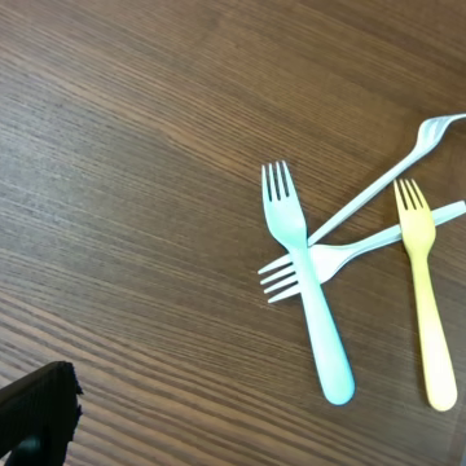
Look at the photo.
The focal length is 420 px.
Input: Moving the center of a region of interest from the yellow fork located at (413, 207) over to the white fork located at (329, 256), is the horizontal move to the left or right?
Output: Left.
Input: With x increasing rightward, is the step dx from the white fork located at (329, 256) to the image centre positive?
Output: No.
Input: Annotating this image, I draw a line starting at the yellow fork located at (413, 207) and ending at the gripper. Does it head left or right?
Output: Left.
